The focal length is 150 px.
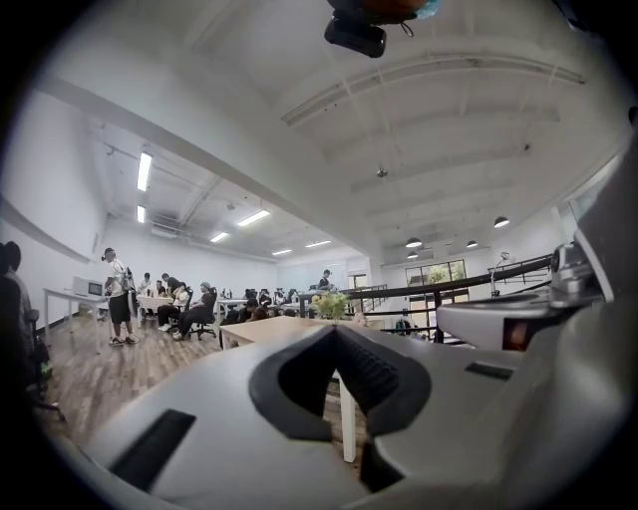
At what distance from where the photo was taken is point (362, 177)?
3.27 metres

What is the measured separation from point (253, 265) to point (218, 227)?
6.885 ft

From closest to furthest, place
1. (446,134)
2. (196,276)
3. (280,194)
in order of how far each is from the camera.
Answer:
(280,194), (446,134), (196,276)

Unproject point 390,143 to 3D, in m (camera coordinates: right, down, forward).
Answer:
(1.173, -1.994, 2.261)

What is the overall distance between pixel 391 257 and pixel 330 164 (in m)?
4.80

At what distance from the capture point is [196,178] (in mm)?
2392

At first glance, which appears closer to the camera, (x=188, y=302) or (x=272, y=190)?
(x=272, y=190)

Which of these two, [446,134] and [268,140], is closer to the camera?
[268,140]

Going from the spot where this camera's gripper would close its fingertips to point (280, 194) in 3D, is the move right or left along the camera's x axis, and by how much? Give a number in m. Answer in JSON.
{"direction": "left", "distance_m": 0.509}

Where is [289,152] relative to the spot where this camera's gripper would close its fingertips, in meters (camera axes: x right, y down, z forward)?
(-0.480, -1.372, 1.621)

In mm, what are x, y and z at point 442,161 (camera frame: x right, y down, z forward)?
(2635, -2077, 2588)

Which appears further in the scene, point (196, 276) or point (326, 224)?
point (196, 276)

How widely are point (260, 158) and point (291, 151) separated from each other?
0.62 meters

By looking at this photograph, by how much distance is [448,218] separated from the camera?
15.313 ft

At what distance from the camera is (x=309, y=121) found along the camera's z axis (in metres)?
1.83

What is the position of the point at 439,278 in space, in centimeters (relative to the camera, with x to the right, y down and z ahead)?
(463.0, 103.1, 526.5)

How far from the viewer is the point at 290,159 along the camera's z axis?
5.733ft

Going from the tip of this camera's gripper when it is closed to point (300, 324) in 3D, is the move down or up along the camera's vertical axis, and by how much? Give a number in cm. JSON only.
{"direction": "down", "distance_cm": 59.8}

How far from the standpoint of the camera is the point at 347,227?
3.31 meters

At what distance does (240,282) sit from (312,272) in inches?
121.56

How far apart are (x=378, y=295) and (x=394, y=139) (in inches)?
105.27

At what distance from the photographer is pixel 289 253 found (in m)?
6.29

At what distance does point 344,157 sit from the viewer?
2.50 m

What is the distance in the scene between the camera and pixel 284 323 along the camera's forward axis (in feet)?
4.40

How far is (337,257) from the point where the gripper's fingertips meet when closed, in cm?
568.7

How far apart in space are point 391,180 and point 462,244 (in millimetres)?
5008

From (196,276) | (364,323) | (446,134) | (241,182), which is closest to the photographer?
(364,323)
